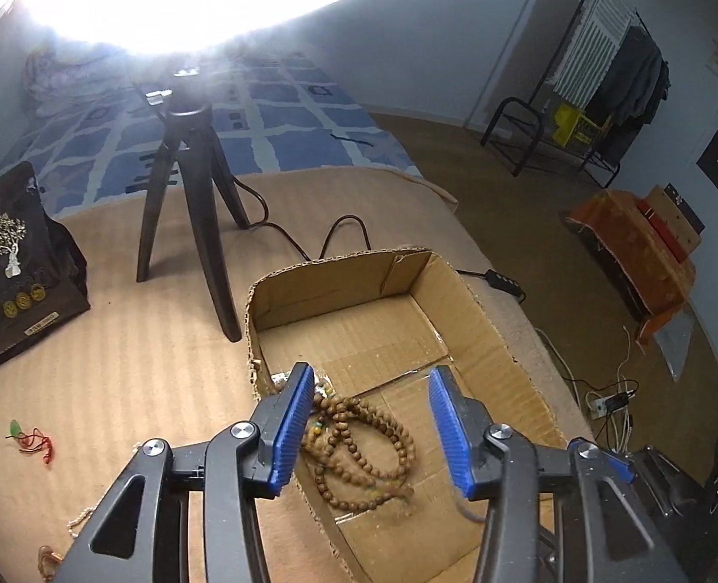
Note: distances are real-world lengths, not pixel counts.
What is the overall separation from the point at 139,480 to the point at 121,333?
21.9 cm

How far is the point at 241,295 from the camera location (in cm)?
26.6

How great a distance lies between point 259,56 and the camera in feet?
2.792

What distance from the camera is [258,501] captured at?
167 millimetres

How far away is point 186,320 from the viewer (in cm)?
23.6

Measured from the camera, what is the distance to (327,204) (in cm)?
36.6

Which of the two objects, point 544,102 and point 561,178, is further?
point 561,178

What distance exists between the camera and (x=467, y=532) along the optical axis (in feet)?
0.562

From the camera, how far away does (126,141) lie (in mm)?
392

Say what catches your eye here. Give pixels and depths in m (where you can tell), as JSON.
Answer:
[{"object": "red cord pendant", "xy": [31, 436]}, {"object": "open cardboard box", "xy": [329, 288], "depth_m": 0.248}, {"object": "black tripod", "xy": [203, 207], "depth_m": 0.181}, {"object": "dark printed bag", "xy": [13, 257]}]

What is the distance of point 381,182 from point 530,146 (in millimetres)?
1370

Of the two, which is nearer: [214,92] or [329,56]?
[214,92]

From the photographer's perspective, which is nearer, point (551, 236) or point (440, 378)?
point (440, 378)

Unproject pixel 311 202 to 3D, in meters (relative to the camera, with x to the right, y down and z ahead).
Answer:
(-0.058, -0.108, 0.362)

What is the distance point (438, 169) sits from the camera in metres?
1.232

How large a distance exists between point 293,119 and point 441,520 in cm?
64.9

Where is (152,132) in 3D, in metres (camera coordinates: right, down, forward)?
(-0.387, -0.295, 0.420)

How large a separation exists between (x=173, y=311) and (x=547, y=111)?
201.1 centimetres
